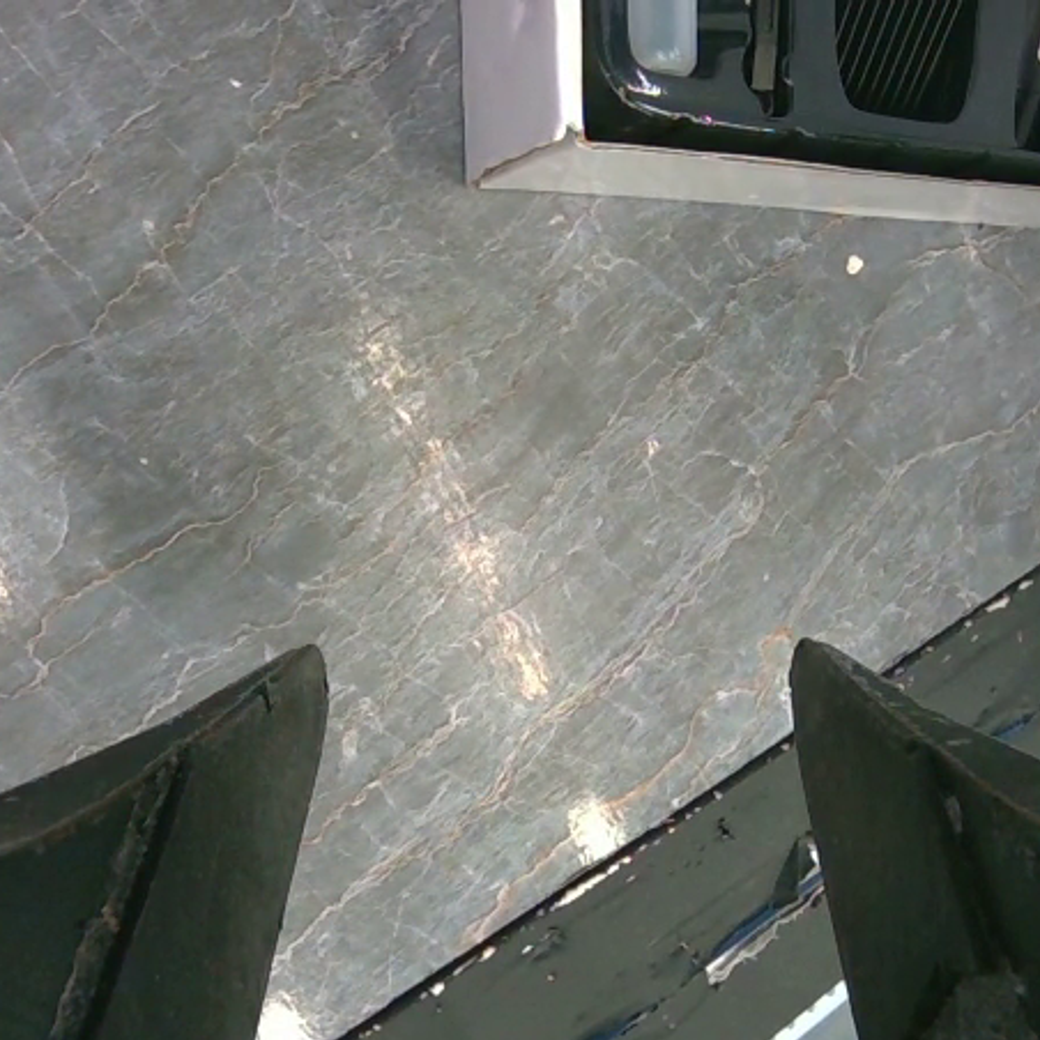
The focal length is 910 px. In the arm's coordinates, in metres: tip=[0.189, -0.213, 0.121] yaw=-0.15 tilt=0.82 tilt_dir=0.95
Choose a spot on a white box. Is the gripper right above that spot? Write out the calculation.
White box: at (521, 44)
Spot straight below the gripper: (382, 560)
Gap right in the picture ≈ 0.023 m
Gap up in the picture ≈ 0.121 m
Picture right, in the arm's axes = (cos(yaw), sin(yaw)) = (cos(-0.15), sin(-0.15)) = (0.989, -0.149)
Picture up, in the arm's axes = (-sin(yaw), cos(yaw)) = (0.149, 0.989)
Move = gap right · picture right + gap up · picture up = 0.023 · (0.989, -0.149) + 0.121 · (0.149, 0.989) = (0.041, 0.116) m
Target = tip + move = (0.189, -0.213) + (0.041, 0.116) = (0.230, -0.097) m
Length of the move = √(0.041² + 0.116²) = 0.123 m
Lined up (within 0.02 m)? 0.123 ≥ 0.02, so no
